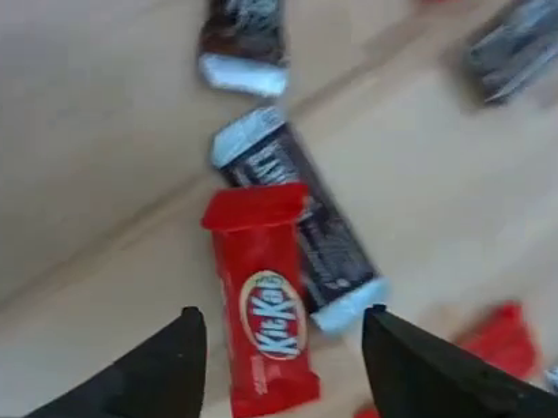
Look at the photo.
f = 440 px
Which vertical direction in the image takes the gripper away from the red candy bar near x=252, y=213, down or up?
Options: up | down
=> down
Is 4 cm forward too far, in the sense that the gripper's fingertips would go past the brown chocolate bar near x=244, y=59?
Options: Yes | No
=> No
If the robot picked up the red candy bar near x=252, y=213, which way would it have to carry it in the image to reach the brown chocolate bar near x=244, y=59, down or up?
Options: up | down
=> up
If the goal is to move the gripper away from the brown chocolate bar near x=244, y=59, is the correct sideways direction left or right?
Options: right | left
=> right
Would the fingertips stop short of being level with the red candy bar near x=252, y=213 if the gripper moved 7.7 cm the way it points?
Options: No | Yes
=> No
